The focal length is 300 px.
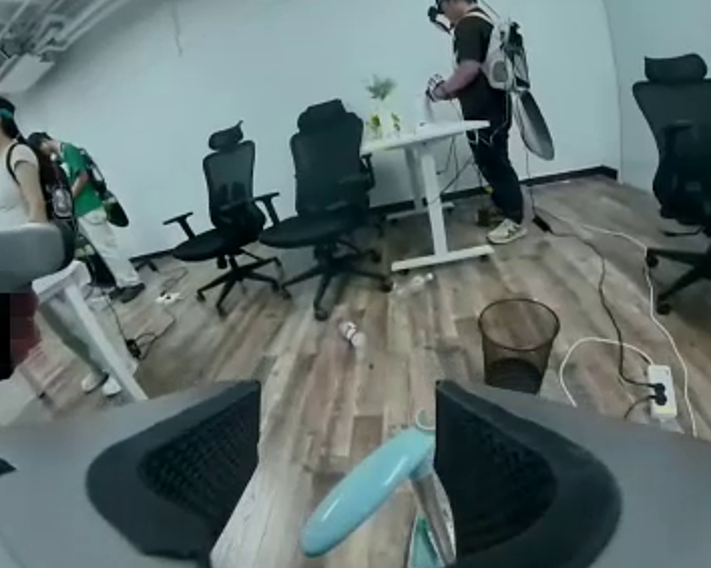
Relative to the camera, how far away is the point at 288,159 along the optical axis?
8.727ft

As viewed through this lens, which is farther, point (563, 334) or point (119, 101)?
point (119, 101)

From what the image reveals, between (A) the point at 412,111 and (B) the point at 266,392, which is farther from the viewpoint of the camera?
(A) the point at 412,111

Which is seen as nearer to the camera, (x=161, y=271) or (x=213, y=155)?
(x=213, y=155)

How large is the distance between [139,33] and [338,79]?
7.653 ft

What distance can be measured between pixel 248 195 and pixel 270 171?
93.1 cm

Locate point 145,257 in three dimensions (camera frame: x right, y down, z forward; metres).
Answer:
(-2.667, -0.260, 3.385)

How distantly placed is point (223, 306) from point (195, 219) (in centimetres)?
165.0

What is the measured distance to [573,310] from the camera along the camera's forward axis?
1.162 meters

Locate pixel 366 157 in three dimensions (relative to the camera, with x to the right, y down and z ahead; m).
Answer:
(0.090, -0.969, 2.195)

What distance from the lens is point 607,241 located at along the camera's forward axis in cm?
148.9

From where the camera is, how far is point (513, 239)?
1802 mm

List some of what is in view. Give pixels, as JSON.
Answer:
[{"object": "teal dustpan handle", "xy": [372, 488]}]

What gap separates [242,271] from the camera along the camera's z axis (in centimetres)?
200.5

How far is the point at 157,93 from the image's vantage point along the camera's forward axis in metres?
2.418

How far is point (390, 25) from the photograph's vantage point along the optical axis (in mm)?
1981

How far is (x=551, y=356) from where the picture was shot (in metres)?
1.017

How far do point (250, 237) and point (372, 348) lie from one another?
3.904ft
